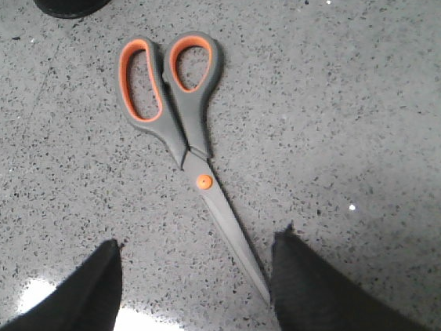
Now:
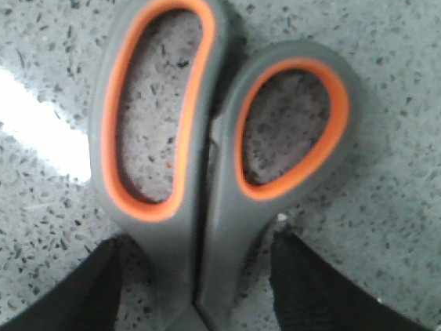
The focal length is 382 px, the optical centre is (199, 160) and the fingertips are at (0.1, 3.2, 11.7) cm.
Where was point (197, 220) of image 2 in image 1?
[174, 114]
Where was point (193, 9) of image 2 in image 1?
[139, 45]
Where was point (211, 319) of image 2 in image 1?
[200, 151]
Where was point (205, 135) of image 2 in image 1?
[162, 82]
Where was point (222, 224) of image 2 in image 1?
[182, 107]
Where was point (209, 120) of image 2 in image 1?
[161, 77]
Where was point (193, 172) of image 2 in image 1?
[163, 95]
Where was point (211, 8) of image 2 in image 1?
[144, 40]
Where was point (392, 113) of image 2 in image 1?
[237, 44]
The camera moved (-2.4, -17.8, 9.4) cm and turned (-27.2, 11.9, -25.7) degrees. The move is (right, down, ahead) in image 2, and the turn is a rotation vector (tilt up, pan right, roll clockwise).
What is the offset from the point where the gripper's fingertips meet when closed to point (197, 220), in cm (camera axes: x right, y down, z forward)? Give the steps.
Match in image 1: (174, 114)
Lens distortion: small
Corrected for the turn = (174, 114) rotated by (27.2, -11.9, 25.7) degrees = (155, -126)
Parallax in y = -126 - 220 = -346 px
Pixels from centre = -126 - 160 = -286 px
Depth = (focal length * move down - pixels from centre * move ahead) / parallax = (382 * (-17.8) - (-286) * 9.4) / (-346) = (-6799.6 - (-2688.4)) / (-346) = -4111.2 / (-346) = 11.9 cm
Right of the camera = (x - centre x) * depth / focal length = (197 - 199) * 11.9 / 382 = -0.1 cm
Down from the camera = (y - centre y) * depth / focal length = (220 - 160) * 11.9 / 382 = 1.9 cm
Offset = (right, down, depth) - fingertips = (-0.1, 1.9, 11.9) - (0.1, 3.2, 11.7) = (-0.2, -1.3, 0.2) cm
Between the fingers? maybe
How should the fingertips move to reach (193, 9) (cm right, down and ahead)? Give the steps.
Match in image 1: (139, 45)
Lens distortion: small
Corrected for the turn = (139, 45) rotated by (27.2, -11.9, 25.7) degrees = (151, -262)
Parallax in y = -262 - 9 = -271 px
Pixels from centre = -262 - 160 = -422 px
Depth = (focal length * move down - pixels from centre * move ahead) / parallax = (382 * (-17.8) - (-422) * 9.4) / (-271) = (-6799.6 - (-3966.8)) / (-271) = -2832.8 / (-271) = 10.5 cm
Right of the camera = (x - centre x) * depth / focal length = (193 - 199) * 10.5 / 382 = -0.2 cm
Down from the camera = (y - centre y) * depth / focal length = (9 - 160) * 10.5 / 382 = -4.2 cm
Offset = (right, down, depth) - fingertips = (-0.2, -4.2, 10.5) - (0.1, 3.2, 11.7) = (-0.3, -7.4, -1.2) cm
Between the fingers? no
